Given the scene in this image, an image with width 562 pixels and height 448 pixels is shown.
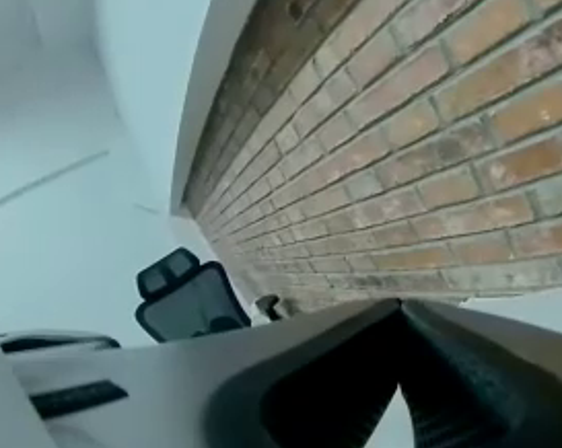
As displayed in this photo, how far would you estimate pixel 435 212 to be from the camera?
0.45 m

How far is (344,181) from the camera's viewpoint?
2.002 ft

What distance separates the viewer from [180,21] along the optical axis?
0.57 m

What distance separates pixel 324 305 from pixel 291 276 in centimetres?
17.2

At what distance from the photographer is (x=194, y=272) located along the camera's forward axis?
1.64 metres

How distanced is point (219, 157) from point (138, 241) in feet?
4.68

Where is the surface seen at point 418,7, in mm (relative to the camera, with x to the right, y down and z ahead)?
(148, -257, 282)

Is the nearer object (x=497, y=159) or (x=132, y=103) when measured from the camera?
(x=497, y=159)

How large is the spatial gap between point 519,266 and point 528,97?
0.843 ft

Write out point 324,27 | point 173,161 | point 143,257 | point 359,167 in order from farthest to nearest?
1. point 143,257
2. point 173,161
3. point 359,167
4. point 324,27

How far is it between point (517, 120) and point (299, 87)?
1.371 ft

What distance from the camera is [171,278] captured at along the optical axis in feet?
5.39

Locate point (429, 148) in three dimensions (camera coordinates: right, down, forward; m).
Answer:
(0.202, -0.100, 0.390)

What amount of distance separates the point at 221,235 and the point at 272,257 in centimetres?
68.9

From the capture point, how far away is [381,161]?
489 mm

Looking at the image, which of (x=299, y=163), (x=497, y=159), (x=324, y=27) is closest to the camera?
(x=497, y=159)

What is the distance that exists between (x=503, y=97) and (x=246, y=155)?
80.1 cm

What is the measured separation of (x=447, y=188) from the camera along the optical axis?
15.78 inches

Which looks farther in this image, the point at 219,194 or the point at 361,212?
the point at 219,194

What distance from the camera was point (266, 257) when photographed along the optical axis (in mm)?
1364

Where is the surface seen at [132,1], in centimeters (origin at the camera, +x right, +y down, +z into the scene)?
(-52.1, -63.8, 84.9)

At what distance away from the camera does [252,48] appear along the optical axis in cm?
64.4

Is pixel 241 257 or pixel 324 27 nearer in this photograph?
pixel 324 27
